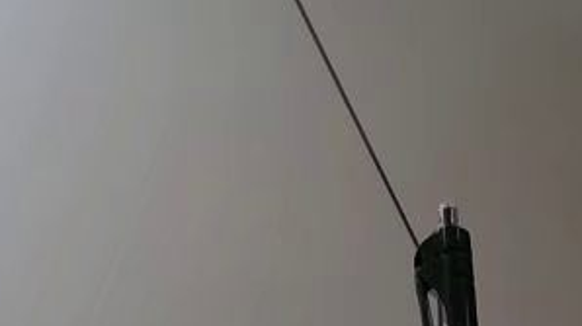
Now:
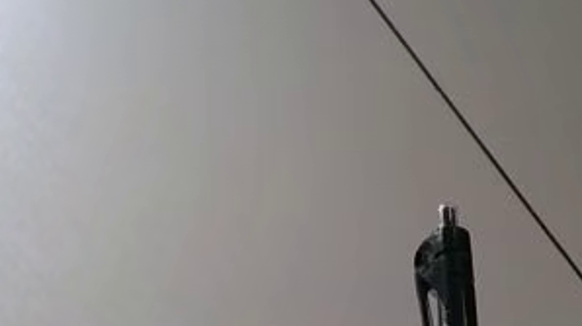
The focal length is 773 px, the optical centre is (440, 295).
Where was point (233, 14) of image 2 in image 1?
out of view
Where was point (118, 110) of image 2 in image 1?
[13, 61]
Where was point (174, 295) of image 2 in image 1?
[41, 275]
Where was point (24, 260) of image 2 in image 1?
out of view
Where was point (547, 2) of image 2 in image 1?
[470, 62]
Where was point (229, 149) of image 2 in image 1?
[130, 131]
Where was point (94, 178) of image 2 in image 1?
out of view
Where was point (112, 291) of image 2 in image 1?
out of view
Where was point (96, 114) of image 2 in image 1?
out of view
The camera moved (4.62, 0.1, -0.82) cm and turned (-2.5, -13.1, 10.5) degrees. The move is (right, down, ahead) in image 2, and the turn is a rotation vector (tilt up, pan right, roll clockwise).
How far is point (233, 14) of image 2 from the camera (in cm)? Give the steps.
Same point in image 1: out of view, so can't triangulate
Estimated depth: about 58.4 cm
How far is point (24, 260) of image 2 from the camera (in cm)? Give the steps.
Same point in image 1: out of view, so can't triangulate
Estimated depth: about 49.0 cm
